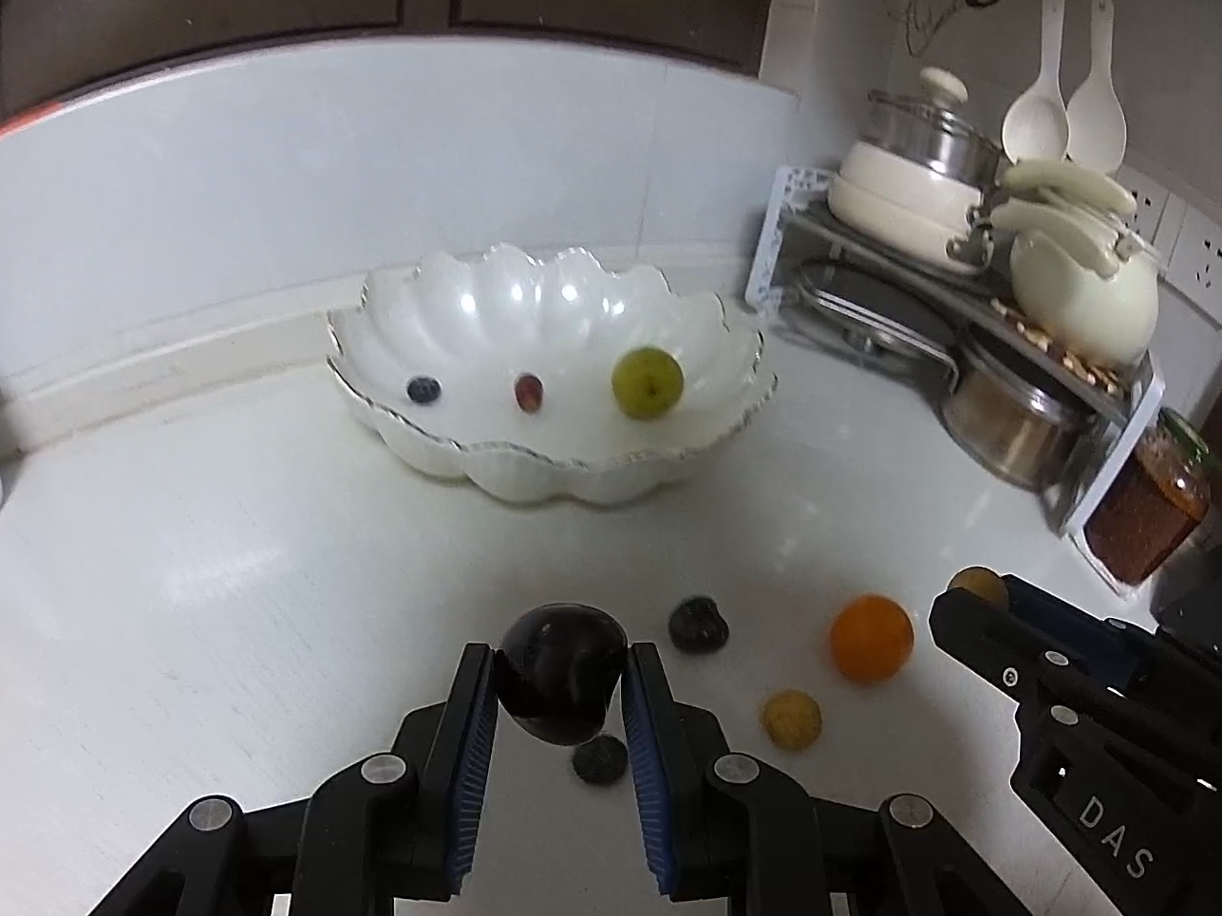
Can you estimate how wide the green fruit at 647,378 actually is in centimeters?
I'd say 4.7 cm.
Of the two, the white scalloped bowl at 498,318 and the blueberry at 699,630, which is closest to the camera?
The blueberry, by the look of it.
